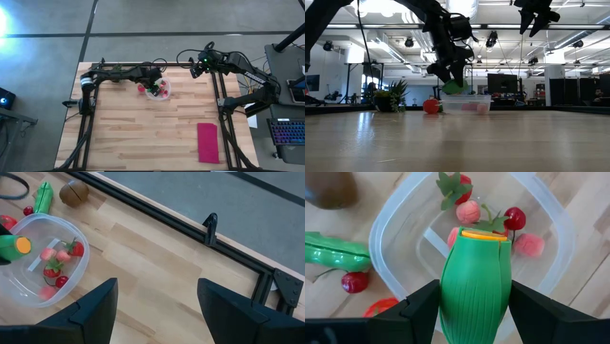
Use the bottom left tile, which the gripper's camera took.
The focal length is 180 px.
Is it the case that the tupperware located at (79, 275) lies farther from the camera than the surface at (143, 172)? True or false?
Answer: false
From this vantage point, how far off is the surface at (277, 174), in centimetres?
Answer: about 152.5 cm
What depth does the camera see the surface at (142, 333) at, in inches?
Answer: about 14.1 in
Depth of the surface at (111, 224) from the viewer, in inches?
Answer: about 16.5 in
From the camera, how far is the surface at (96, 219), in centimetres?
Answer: about 41.9 cm
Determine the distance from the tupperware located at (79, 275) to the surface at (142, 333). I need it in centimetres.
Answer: about 16.6 cm
